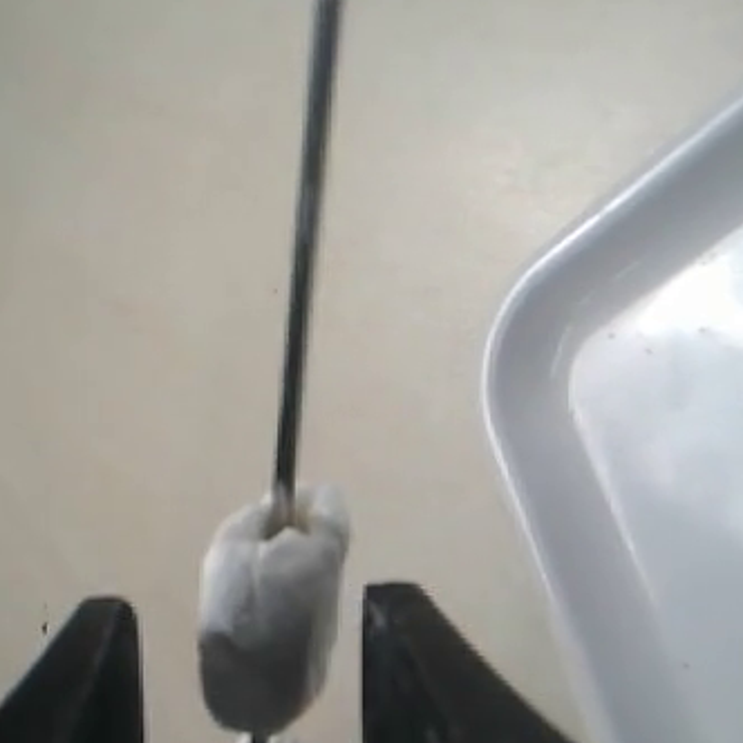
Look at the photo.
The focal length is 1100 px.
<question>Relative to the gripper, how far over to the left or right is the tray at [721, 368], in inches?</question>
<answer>Lining my fingers up with the tray at [721, 368] takes a sideways move of 3.5 in right.</answer>
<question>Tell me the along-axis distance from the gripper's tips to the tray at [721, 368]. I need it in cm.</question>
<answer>The forward offset of the tray at [721, 368] from the gripper's fingertips along the gripper's axis is 9.2 cm.</answer>
